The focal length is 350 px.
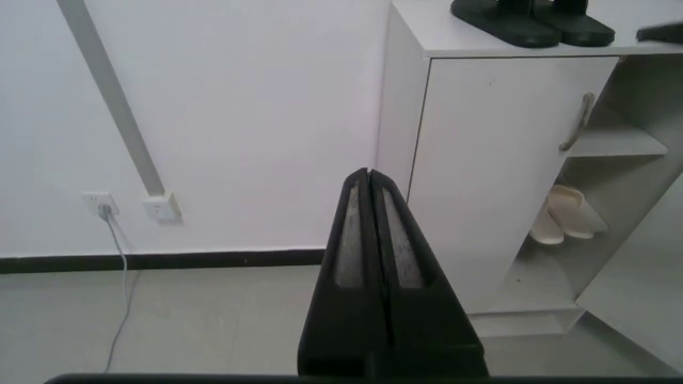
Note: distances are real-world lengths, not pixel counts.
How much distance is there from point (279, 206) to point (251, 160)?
17.4 centimetres

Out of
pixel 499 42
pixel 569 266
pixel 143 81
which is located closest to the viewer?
pixel 499 42

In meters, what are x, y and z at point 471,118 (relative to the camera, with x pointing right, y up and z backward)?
(0.205, 0.121, -0.533)

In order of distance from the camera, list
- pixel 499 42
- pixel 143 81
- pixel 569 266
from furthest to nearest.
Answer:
pixel 569 266
pixel 143 81
pixel 499 42

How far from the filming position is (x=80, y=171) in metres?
0.91

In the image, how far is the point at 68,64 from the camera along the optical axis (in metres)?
0.74

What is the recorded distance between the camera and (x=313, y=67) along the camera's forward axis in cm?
77.9

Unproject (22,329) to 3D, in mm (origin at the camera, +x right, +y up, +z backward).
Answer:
(-934, -393, -1017)

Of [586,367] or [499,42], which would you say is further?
[586,367]

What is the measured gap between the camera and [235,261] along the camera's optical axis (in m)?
1.16

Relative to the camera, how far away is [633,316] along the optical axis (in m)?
0.84

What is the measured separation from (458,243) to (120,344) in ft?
3.22

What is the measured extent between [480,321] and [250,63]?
37.89 inches

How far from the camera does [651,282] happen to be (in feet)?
2.51

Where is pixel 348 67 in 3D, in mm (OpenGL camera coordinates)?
(23, 292, -780)

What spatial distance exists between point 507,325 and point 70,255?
4.585ft

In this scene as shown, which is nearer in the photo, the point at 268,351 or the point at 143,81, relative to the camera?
the point at 143,81

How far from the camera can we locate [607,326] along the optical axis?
107.4 cm

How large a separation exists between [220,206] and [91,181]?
1.122ft

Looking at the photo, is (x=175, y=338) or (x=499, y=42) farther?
(x=175, y=338)

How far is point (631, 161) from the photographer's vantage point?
761 mm

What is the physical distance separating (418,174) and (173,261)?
90.7 cm

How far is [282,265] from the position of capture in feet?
3.86
